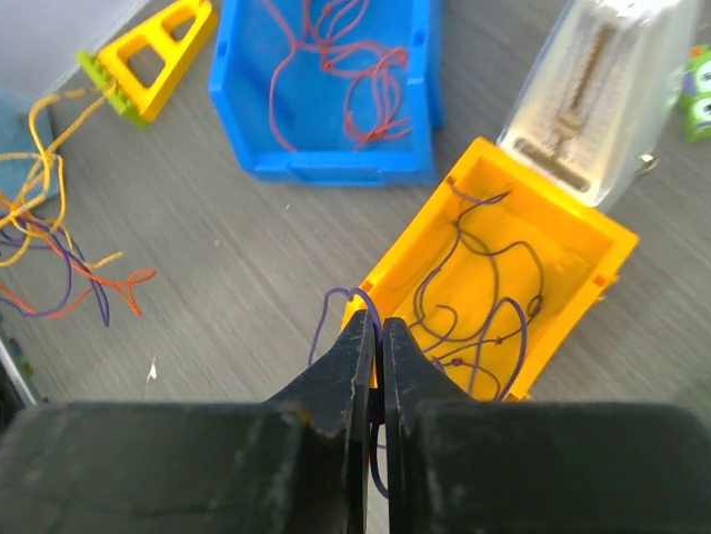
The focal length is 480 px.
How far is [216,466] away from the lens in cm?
3.2

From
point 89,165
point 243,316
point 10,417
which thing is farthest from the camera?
point 89,165

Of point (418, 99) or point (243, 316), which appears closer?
point (418, 99)

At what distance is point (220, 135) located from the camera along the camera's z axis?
1.525 feet

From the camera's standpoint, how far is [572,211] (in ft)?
0.942

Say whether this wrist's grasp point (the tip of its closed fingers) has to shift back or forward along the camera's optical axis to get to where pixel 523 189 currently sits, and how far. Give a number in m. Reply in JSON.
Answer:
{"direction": "forward", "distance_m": 0.160}

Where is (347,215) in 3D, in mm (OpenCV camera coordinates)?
(-6, -44, 413)

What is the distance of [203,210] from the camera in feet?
1.491

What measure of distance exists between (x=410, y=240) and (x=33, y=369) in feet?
1.295

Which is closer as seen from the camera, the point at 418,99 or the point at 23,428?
the point at 23,428

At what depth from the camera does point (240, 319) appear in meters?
0.423

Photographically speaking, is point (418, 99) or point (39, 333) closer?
point (418, 99)

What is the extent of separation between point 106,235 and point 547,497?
51.9 centimetres

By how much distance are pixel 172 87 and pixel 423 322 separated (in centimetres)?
34.1

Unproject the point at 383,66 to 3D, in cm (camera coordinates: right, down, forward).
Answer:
(2.5, -17.6, 42.1)

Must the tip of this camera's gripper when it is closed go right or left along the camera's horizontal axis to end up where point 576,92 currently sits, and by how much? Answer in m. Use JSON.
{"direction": "right", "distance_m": 0.107}

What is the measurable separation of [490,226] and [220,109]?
219 millimetres

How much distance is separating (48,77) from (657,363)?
2.130ft

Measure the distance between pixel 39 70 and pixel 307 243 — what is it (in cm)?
38.6

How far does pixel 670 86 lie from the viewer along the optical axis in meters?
0.253

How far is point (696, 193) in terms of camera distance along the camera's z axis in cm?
33.8

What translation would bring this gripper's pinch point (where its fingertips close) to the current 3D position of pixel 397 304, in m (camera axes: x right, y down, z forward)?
(0.026, 0.012, 0.226)

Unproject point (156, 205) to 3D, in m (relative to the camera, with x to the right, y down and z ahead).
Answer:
(-0.189, -0.059, 0.470)

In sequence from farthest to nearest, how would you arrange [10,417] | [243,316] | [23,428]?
[10,417]
[243,316]
[23,428]

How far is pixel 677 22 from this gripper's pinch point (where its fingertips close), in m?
0.182

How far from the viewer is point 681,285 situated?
330mm

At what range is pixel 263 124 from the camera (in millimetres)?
386
